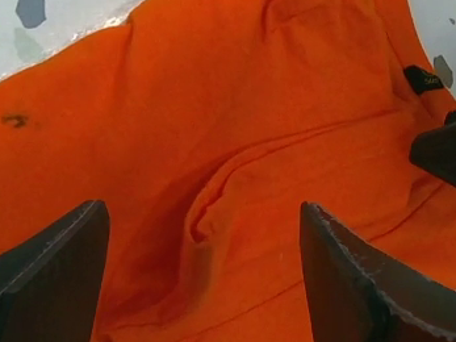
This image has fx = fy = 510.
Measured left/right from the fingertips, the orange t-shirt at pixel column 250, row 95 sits 1.8 cm to the right.
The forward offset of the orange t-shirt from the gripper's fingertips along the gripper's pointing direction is 8.6 cm.
